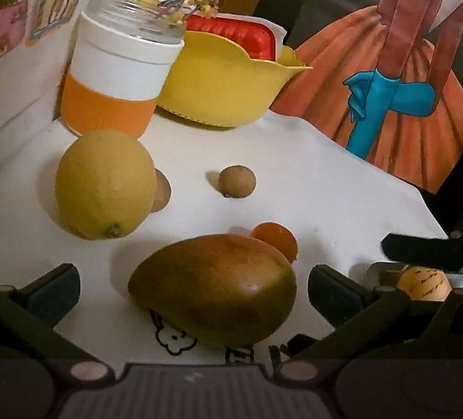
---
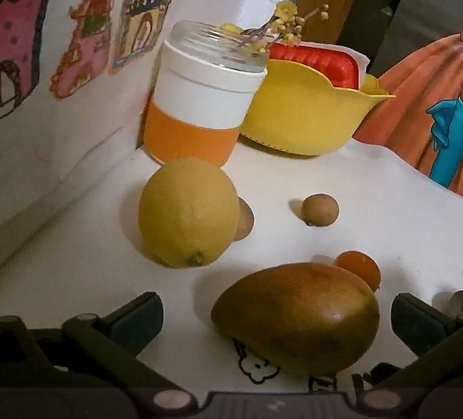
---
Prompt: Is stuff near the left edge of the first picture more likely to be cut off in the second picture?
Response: no

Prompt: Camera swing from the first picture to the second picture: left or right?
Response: left

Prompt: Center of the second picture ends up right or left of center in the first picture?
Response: left

